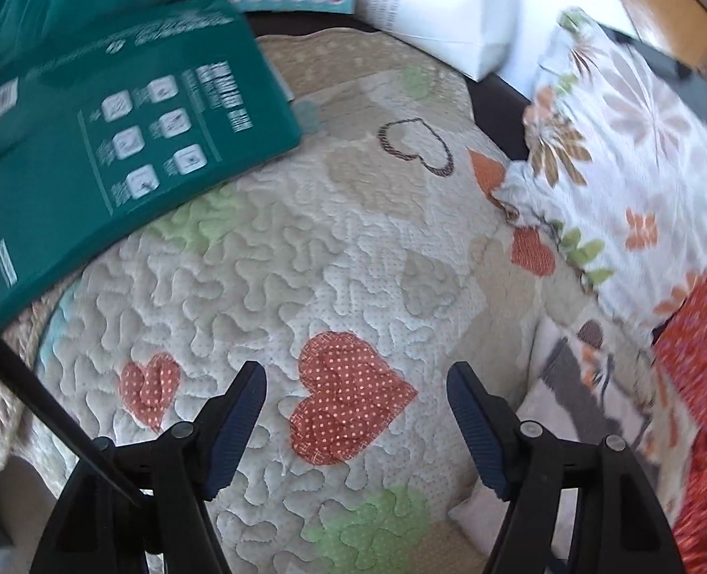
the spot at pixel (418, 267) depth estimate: 27.4 centimetres
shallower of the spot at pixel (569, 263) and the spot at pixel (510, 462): The spot at pixel (510, 462)
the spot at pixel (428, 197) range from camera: 32.0 centimetres
